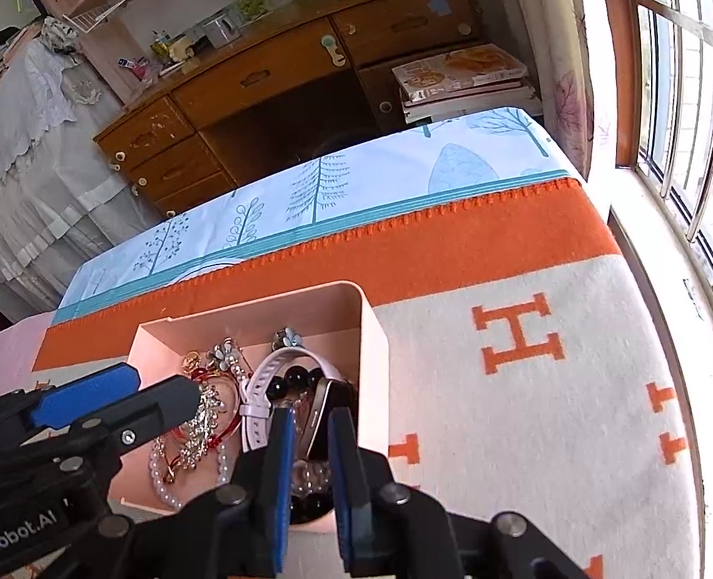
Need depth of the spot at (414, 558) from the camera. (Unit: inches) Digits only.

2.2

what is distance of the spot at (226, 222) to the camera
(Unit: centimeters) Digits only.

38.9

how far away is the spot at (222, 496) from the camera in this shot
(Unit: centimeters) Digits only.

7.1

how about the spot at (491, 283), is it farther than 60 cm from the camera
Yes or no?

no

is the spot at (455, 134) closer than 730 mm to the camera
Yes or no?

yes

